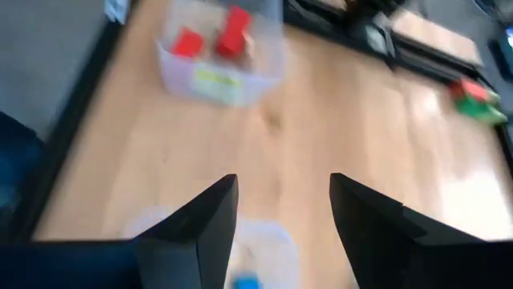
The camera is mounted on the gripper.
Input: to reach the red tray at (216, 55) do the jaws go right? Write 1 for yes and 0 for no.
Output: 0
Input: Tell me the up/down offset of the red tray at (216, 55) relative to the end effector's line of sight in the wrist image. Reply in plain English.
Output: Shift 43 mm up to line up.
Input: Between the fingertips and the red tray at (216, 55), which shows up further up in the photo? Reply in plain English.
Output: The red tray at (216, 55) is further up in the photo.
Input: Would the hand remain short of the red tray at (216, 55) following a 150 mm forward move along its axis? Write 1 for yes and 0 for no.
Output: 1
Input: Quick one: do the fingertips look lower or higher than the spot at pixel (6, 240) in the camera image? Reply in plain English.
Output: In the camera image, the fingertips appear higher than the spot at pixel (6, 240).
